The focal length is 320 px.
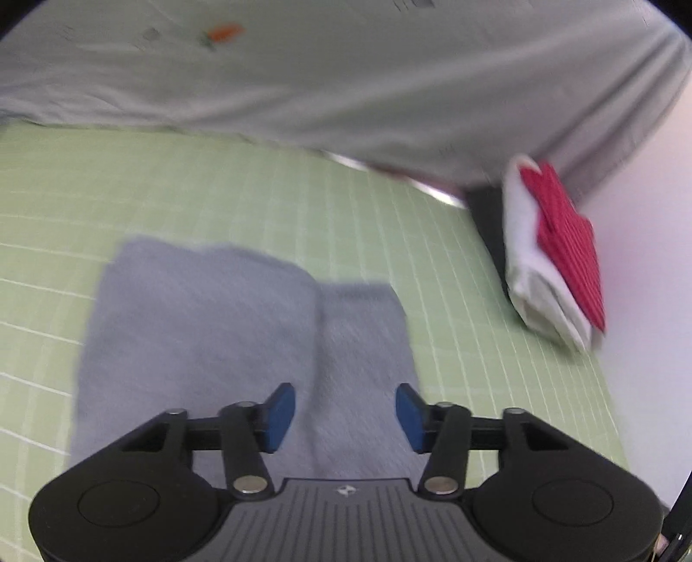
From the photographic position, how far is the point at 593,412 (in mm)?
370

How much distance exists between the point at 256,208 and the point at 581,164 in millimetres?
588

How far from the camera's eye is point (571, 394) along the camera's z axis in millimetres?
371

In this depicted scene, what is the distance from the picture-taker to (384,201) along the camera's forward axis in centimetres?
46.7

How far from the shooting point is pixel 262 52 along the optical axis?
371 mm

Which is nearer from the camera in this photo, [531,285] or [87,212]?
[87,212]

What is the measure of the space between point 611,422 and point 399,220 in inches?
19.22

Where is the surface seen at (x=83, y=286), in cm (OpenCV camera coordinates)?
(-23.7, -2.4, 22.6)

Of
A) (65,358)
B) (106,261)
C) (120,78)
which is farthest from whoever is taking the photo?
(120,78)

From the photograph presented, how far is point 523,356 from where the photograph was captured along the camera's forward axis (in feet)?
1.235

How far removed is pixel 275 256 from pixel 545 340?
15.58 inches

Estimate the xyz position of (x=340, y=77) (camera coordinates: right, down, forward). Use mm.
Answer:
(-4, -364, 406)

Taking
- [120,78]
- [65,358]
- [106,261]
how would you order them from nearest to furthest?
[65,358] < [106,261] < [120,78]

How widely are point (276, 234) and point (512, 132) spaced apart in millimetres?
436

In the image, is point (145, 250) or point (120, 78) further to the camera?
point (120, 78)

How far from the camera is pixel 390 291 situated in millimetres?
345

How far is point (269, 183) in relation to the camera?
40.6 cm

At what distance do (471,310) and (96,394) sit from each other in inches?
15.95

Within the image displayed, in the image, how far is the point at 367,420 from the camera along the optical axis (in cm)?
24.3

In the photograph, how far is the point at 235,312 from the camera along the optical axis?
0.871 feet

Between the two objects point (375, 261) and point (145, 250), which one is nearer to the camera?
point (145, 250)

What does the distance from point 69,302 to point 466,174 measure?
602 mm

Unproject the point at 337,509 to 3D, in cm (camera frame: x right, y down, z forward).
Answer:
(-0.1, 3.7, 5.3)
